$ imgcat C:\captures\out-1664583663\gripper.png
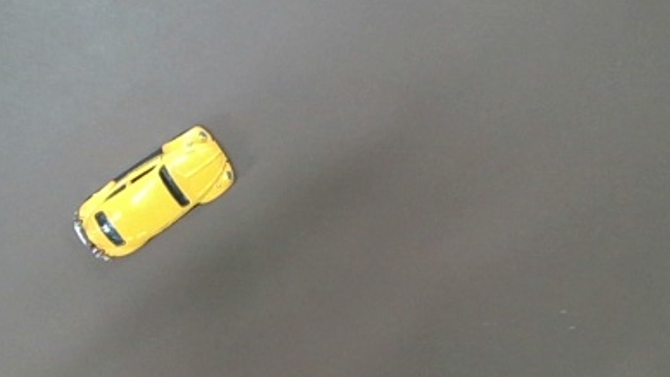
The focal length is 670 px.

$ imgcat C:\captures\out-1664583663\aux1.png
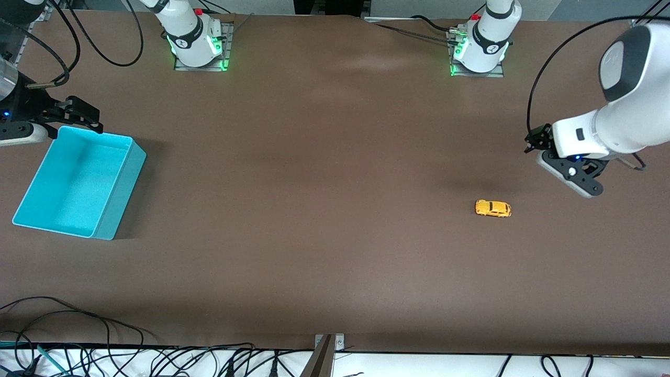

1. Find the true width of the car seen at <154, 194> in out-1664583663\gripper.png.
Best guess: 4.4 centimeters.
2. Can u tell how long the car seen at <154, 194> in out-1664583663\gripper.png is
Somewhere around 11.3 centimeters.
